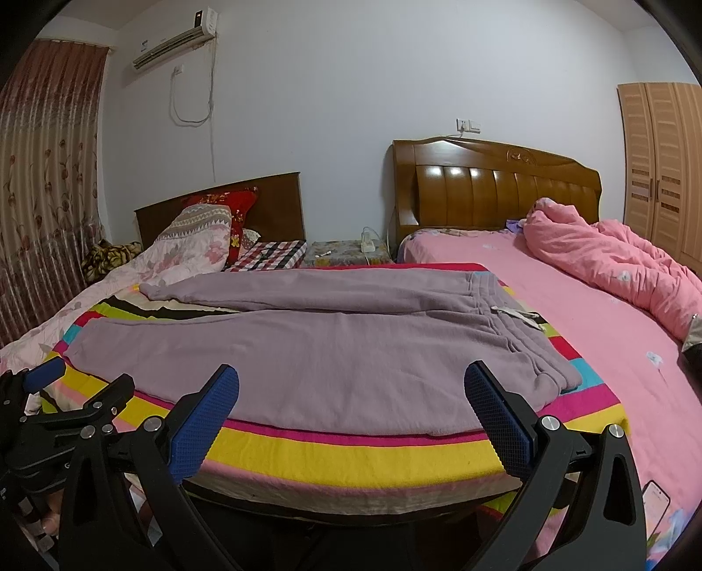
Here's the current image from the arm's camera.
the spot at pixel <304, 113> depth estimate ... 1.50 m
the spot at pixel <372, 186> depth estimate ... 1.69 m
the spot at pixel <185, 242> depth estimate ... 1.33 m
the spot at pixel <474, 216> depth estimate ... 1.55 m
